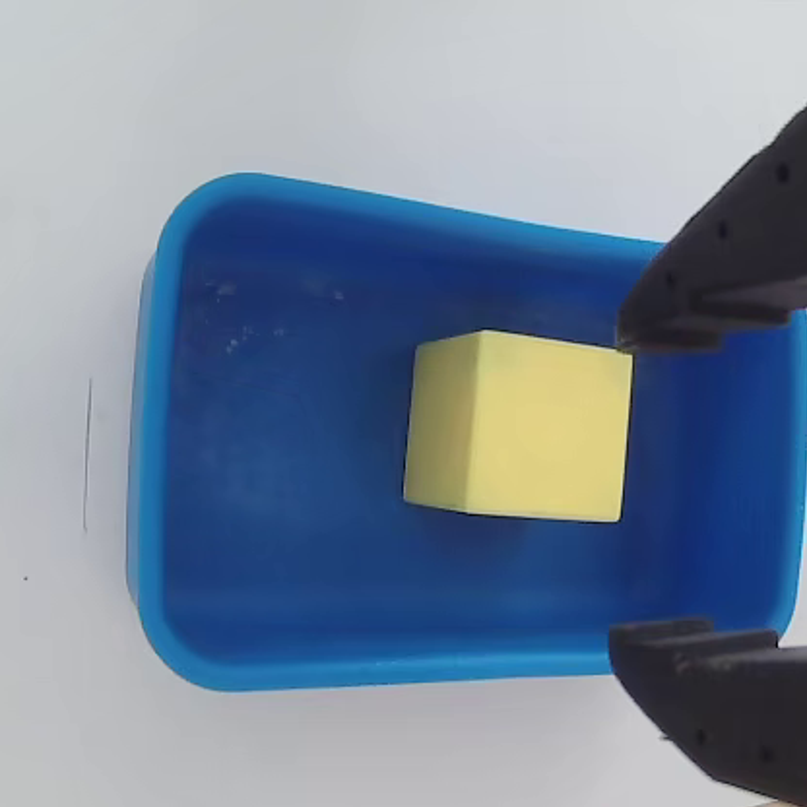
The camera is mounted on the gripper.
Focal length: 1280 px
depth reading for the shallow glossy blue plastic bin near 202,487: 9.6 inches
true width of the small matte yellow cube near 515,427: 1.3 inches
